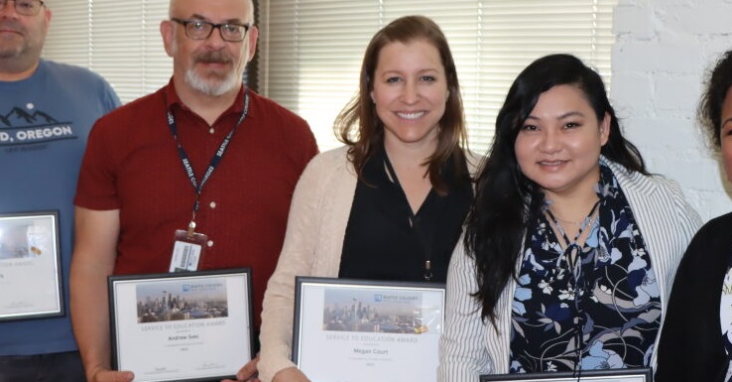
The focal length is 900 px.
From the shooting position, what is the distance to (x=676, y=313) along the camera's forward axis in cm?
193

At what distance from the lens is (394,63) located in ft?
7.68

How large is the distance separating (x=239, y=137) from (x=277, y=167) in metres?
0.14

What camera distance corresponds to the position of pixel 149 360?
8.08 feet

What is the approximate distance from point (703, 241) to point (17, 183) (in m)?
2.02

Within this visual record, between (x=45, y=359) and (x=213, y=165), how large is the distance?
0.88 metres

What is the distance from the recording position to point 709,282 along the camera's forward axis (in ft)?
6.15

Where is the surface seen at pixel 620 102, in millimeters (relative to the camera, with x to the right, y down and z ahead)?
(745, -259, 2630)

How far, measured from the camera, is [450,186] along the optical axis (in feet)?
7.83

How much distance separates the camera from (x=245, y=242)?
8.53 feet

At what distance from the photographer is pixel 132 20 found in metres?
4.75

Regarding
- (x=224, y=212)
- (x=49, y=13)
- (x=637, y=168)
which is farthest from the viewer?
(x=49, y=13)

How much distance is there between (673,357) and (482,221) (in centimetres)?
52

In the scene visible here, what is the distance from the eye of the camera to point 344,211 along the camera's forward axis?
2.38m

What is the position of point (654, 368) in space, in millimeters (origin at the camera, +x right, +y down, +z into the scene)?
(664, 409, 2060)

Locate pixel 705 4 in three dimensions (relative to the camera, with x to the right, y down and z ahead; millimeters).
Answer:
(927, -509, 2447)

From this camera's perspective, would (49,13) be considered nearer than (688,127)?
No

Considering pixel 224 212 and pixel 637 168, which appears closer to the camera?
pixel 637 168

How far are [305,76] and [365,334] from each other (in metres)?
2.05

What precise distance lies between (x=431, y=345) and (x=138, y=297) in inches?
32.3

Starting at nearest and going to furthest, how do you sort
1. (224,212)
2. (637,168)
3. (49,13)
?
(637,168), (224,212), (49,13)

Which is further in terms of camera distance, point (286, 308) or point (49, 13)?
point (49, 13)

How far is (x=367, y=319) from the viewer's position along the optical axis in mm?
2257
